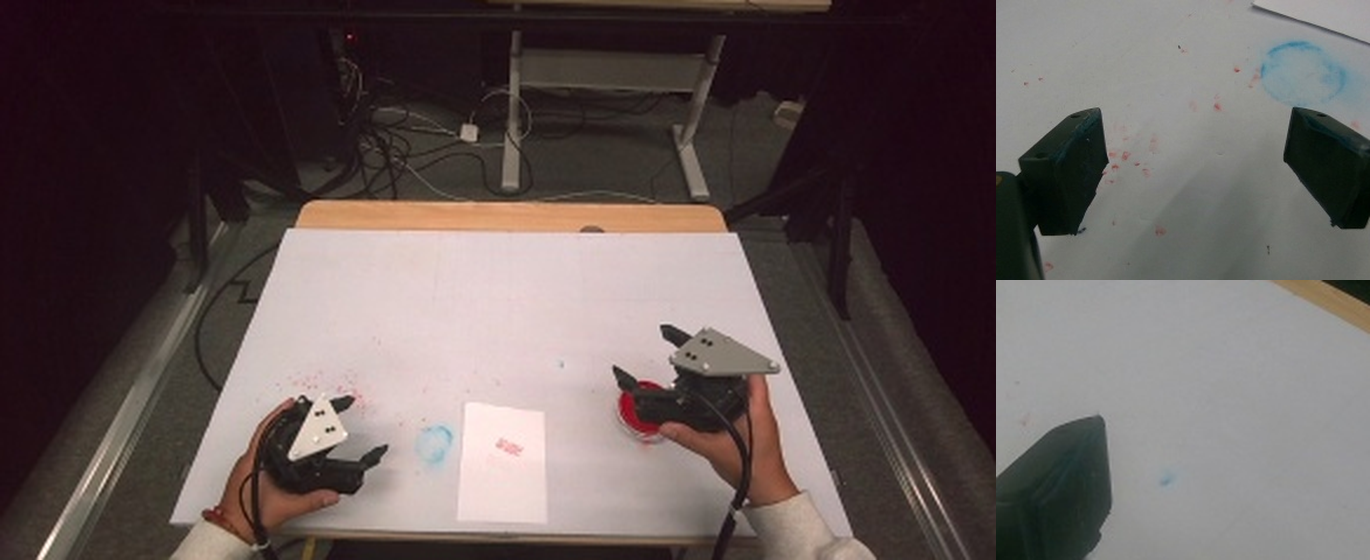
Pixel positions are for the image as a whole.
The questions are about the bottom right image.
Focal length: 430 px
the spot at x=1293, y=384 z-depth: 33.1 centimetres
the spot at x=1358, y=308-the spot at x=1126, y=396 closer to camera: The spot at x=1126, y=396
more distant: the spot at x=1185, y=334 or the spot at x=1327, y=548: The spot at x=1185, y=334
the spot at x=1225, y=356 depth from viewpoint: 34.5 centimetres
the spot at x=1012, y=280 camera distance: 38.5 centimetres
Distance (the spot at x=1012, y=280, the spot at x=1358, y=308): 35.3 centimetres
